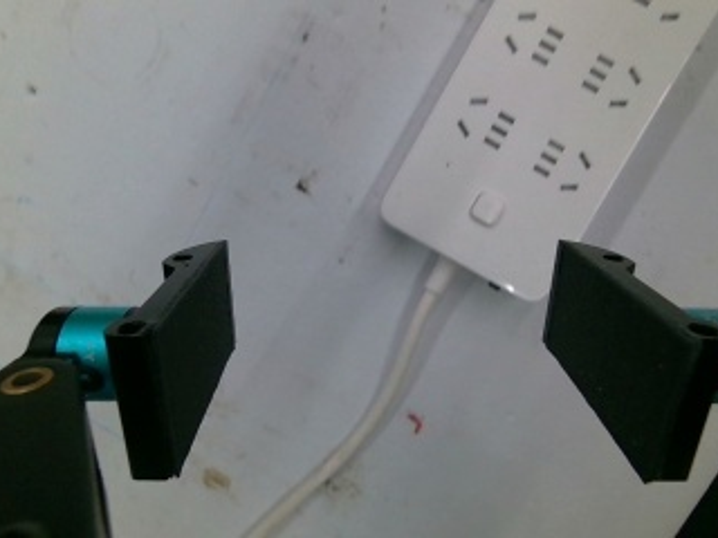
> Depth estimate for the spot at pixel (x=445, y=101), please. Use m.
0.216 metres
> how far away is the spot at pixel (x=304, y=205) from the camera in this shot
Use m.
0.250 metres
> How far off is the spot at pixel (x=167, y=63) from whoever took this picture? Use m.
0.250 metres
